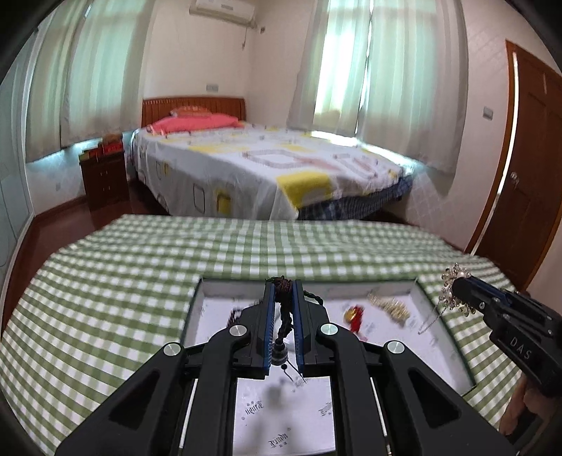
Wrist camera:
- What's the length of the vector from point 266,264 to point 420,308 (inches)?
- 10.5 inches
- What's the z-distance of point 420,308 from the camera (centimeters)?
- 27.8 centimeters
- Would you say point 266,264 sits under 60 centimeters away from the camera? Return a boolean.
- True
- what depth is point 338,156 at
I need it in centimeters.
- 105.9 centimeters
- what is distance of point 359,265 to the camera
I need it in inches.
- 14.3 inches
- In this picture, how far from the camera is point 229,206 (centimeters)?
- 67.4 centimeters
